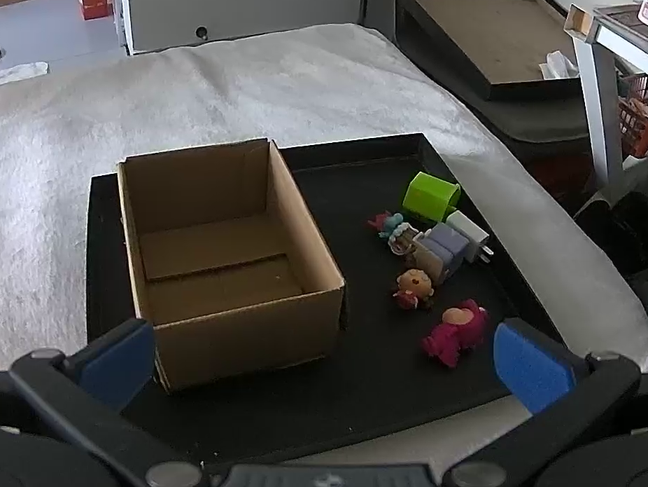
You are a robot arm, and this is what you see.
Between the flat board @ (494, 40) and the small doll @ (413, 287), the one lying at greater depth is the flat board.
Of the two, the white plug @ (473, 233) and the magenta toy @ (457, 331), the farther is the white plug.
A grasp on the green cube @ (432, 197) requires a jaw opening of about 55 mm.
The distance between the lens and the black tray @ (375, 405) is 395 mm.
